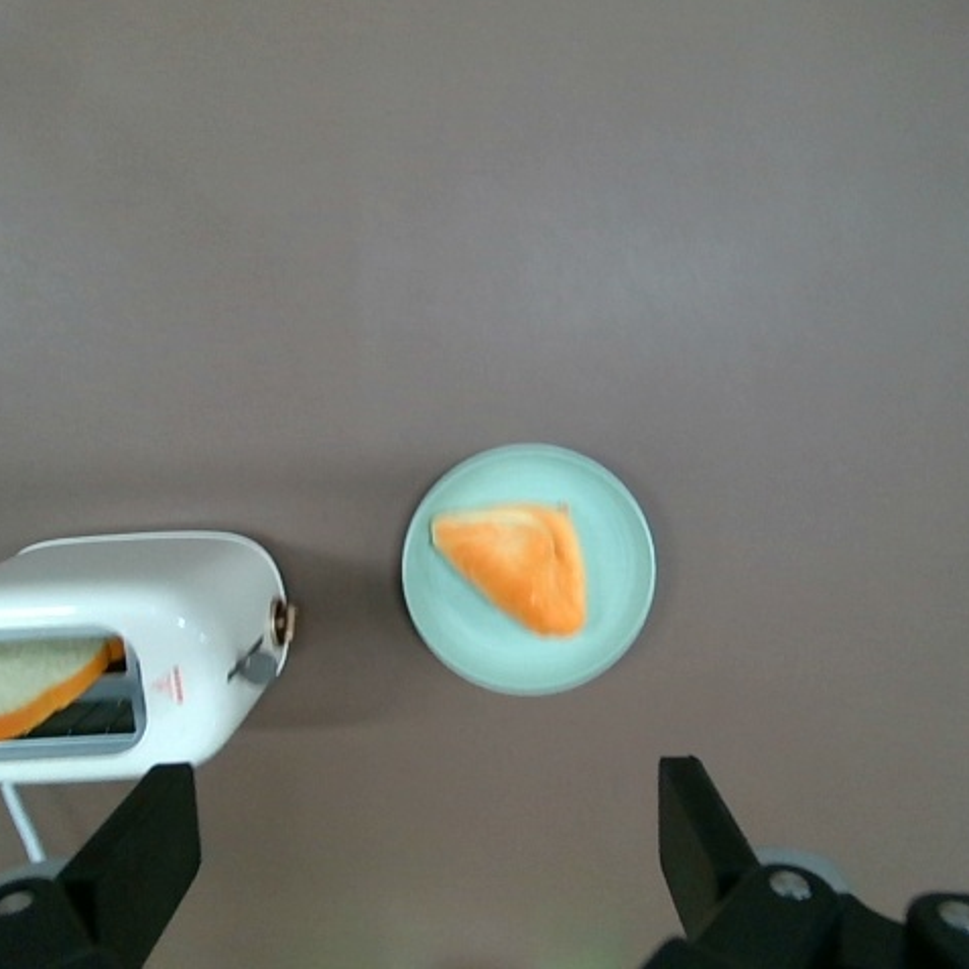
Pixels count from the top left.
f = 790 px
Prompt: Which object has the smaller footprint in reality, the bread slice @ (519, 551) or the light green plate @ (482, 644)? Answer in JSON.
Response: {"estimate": "bread slice"}

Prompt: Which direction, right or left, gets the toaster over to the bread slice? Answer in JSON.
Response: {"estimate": "right"}

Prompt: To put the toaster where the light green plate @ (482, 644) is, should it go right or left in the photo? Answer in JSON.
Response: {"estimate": "right"}

